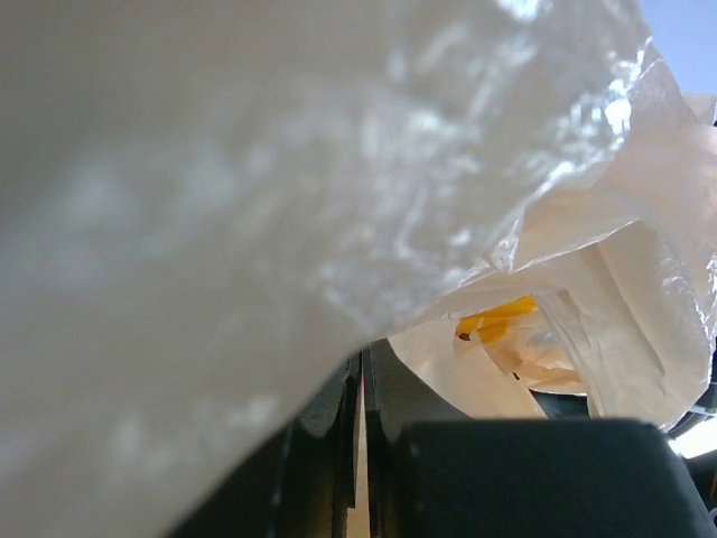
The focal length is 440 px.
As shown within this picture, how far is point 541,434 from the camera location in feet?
0.078
